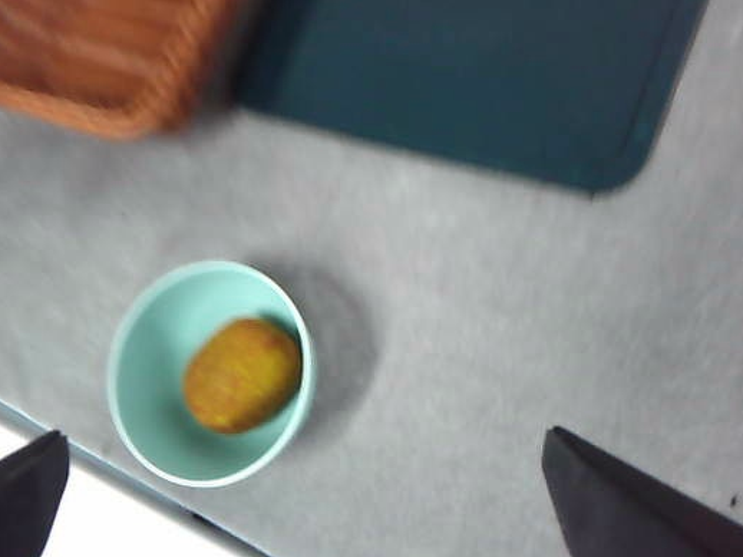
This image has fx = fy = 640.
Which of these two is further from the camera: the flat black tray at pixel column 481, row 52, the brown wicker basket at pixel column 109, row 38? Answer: The brown wicker basket
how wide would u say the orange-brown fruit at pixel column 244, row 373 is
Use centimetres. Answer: 6.8 centimetres
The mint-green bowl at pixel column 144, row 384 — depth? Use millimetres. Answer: 377 millimetres
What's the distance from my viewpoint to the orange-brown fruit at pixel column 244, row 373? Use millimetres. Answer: 349 millimetres
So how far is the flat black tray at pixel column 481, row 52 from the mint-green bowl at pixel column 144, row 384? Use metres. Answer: 0.281 metres
